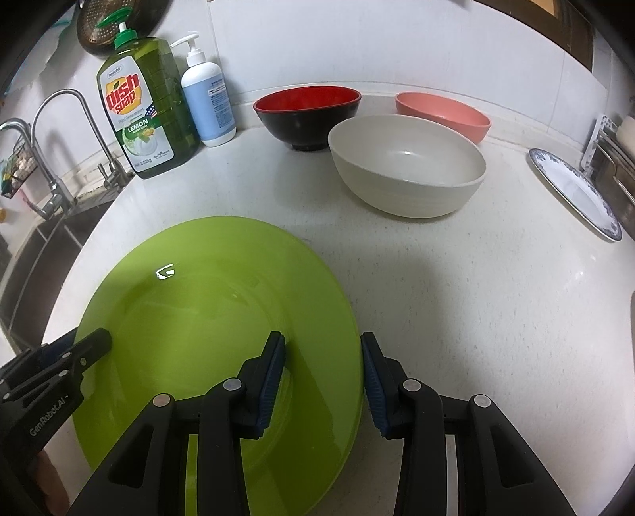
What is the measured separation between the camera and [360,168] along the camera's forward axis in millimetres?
138

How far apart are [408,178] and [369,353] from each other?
6.87 inches

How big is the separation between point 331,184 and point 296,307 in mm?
140

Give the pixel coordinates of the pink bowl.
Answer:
(445, 115)

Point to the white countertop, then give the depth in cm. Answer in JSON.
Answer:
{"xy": [457, 286], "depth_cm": 14.6}

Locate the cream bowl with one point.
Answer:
(409,175)

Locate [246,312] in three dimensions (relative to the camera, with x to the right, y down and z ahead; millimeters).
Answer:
(-43, 23, 135)

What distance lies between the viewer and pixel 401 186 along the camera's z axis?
13.5 cm

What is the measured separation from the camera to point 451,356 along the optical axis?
0.120m

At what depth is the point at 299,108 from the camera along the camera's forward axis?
0.267m

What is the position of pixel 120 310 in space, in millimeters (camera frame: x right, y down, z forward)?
(-152, 28, 138)

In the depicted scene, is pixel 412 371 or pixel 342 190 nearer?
pixel 412 371

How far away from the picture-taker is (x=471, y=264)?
0.509 ft

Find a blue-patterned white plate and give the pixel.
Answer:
(576, 195)

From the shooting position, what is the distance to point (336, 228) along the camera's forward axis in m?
0.183

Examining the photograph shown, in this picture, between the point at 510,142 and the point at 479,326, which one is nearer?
the point at 479,326

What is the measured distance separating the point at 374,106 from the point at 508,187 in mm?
219

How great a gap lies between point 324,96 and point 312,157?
0.100 metres

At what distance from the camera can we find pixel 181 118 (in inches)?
9.71

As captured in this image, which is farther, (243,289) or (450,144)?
(450,144)

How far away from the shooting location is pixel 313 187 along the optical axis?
21.6 cm
